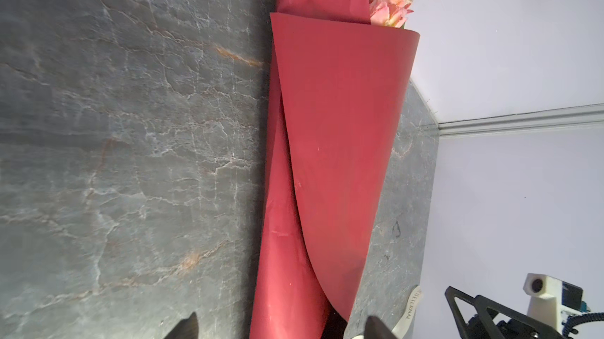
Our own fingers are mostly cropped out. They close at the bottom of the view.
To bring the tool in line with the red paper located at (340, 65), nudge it right.
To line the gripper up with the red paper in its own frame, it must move 9cm up.
